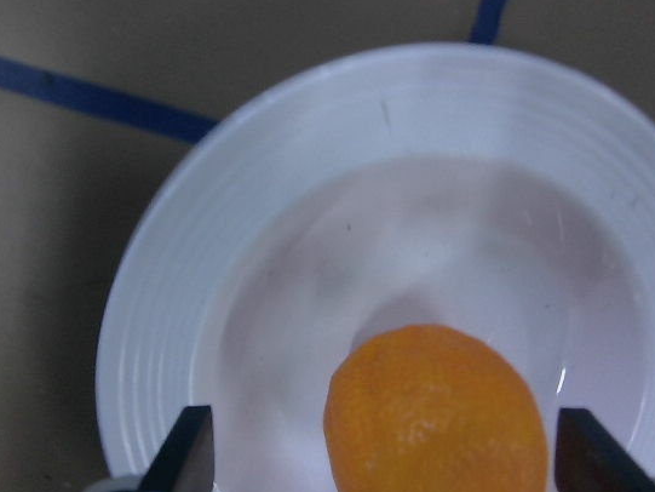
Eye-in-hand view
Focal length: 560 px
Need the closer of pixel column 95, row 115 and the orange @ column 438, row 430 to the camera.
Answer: the orange @ column 438, row 430
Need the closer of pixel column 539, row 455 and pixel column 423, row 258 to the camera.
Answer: pixel column 539, row 455
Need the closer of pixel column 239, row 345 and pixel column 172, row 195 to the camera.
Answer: pixel column 172, row 195
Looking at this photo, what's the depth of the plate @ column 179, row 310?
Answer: Estimated at 18.6 centimetres.
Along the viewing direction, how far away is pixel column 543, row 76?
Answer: It's about 17.4 centimetres away.
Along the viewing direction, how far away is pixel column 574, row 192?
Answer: The camera is 18.9 centimetres from pixel column 574, row 192.
